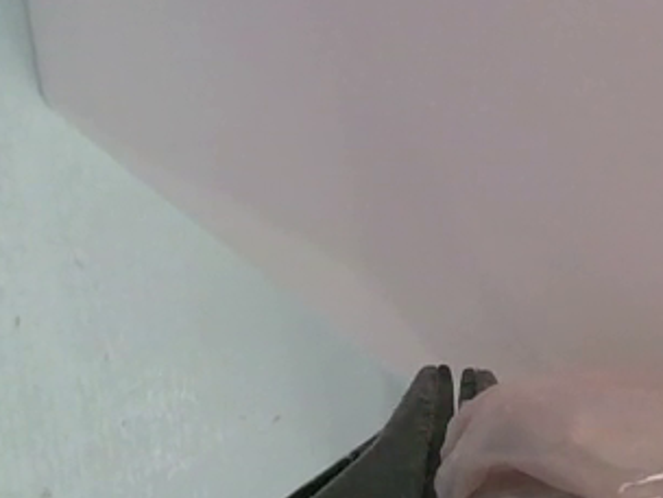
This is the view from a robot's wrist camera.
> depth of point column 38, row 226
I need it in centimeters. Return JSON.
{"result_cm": 30.7}
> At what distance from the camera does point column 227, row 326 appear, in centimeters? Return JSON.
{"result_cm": 39.2}
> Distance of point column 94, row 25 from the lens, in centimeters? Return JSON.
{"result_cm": 24.4}
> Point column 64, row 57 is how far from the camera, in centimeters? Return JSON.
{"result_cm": 26.6}
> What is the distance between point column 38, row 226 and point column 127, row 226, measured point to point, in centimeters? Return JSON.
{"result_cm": 3.4}
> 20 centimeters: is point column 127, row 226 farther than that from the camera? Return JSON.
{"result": true}
